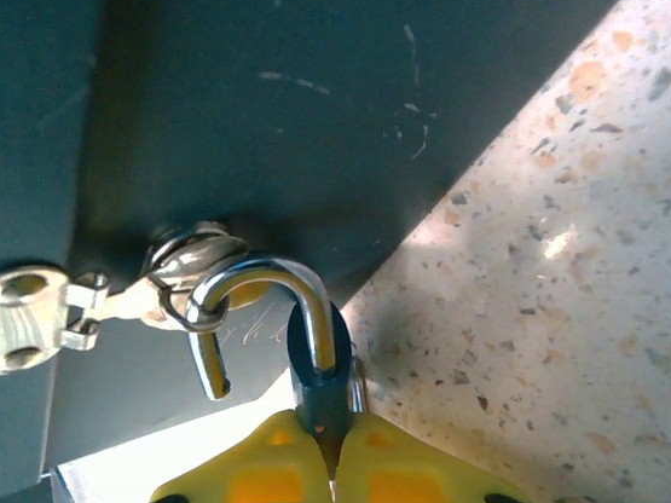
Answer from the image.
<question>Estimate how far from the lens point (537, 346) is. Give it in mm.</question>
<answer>73mm</answer>
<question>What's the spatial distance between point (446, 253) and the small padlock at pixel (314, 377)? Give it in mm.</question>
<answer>32mm</answer>
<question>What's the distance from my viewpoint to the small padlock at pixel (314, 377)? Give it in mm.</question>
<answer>79mm</answer>
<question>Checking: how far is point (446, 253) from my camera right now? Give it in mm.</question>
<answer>85mm</answer>
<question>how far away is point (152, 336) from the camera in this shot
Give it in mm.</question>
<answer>81mm</answer>
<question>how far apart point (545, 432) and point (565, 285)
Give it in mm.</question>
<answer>23mm</answer>
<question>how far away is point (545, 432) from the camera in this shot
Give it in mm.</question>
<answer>73mm</answer>
